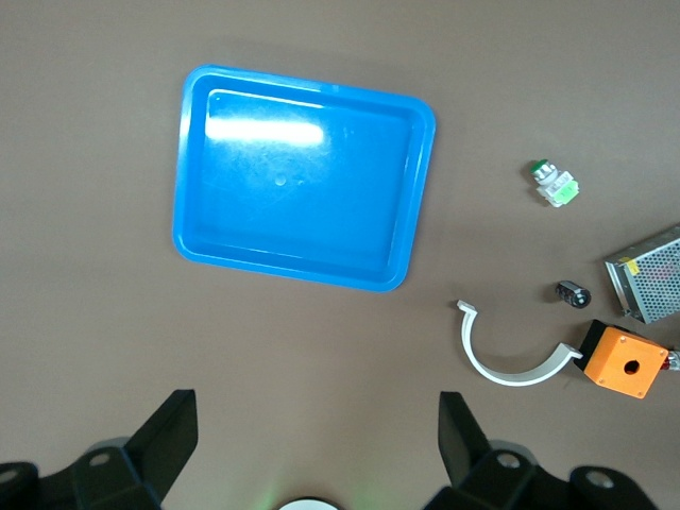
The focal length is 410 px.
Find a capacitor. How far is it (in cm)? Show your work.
Location: (575, 294)
Opposite edges: (557, 285), (588, 302)
Size in the image = √((588 - 557)² + (302 - 285)²) = 35 px
Physical size ≈ 4.7 cm
Depth = focal length · physical size / size in the image = 410 · 4.7 / 35 = 55.1 cm
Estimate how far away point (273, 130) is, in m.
0.568
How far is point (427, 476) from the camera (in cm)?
67.8
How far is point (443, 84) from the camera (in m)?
0.550
